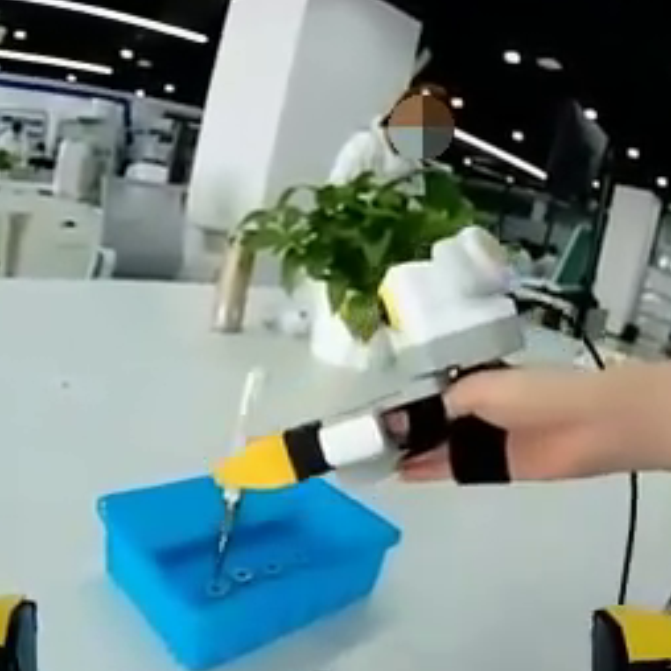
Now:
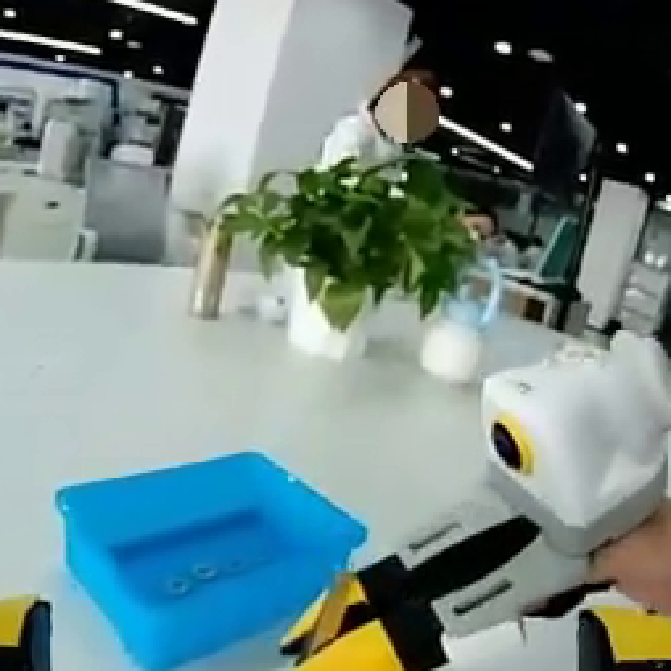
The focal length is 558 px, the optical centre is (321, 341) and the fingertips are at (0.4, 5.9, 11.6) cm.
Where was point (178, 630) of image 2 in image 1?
[218, 630]
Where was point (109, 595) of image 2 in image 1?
[151, 598]
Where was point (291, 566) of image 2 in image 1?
[327, 569]
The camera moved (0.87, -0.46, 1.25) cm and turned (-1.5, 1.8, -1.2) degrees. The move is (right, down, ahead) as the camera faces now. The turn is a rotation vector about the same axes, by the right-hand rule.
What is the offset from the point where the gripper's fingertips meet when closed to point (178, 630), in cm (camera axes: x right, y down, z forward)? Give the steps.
In image 1: (218, 630)
Lens distortion: too large to triangulate
Depth ≈ 25.2 cm
Right of the camera ≈ -7.3 cm
Down from the camera ≈ 14.8 cm
From the fingertips = (right, down, depth) - fingertips = (-7.3, 14.8, 25.2) - (0.4, 5.9, 11.6) = (-7.7, 8.9, 13.6) cm
Between the fingers? no
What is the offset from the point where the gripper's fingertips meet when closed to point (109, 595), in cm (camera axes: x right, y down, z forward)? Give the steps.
In image 1: (151, 598)
Lens distortion: too large to triangulate
Depth ≈ 26.9 cm
Right of the camera ≈ -11.7 cm
Down from the camera ≈ 14.0 cm
From the fingertips = (right, down, depth) - fingertips = (-11.7, 14.0, 26.9) - (0.4, 5.9, 11.6) = (-12.1, 8.1, 15.3) cm
Between the fingers? no
